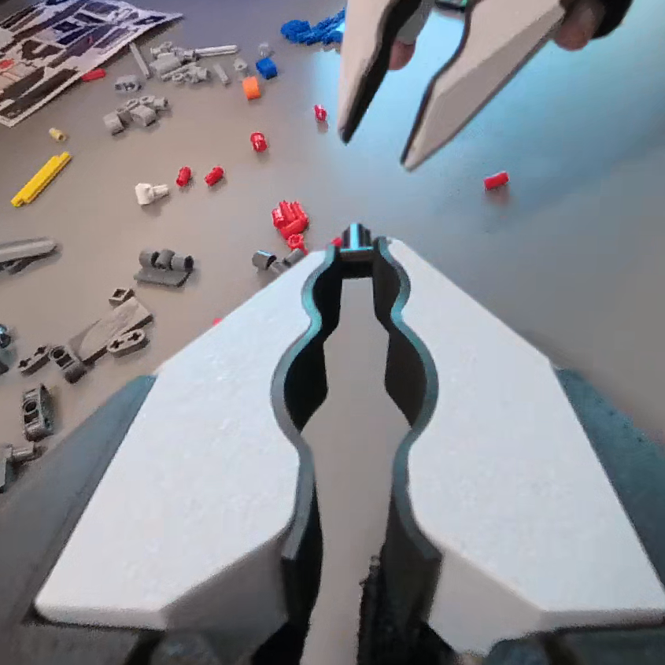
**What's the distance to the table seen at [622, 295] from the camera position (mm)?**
It's roughly 225 mm from the lens.

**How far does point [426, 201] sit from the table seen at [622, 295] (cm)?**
9.5 cm

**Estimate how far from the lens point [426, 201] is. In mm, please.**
Point [426, 201] sits about 279 mm away.

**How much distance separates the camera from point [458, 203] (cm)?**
Looks like 27.4 cm.

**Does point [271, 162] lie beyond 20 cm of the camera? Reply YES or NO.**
YES.

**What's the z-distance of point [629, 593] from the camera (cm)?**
Point [629, 593] sits about 6.4 cm away.

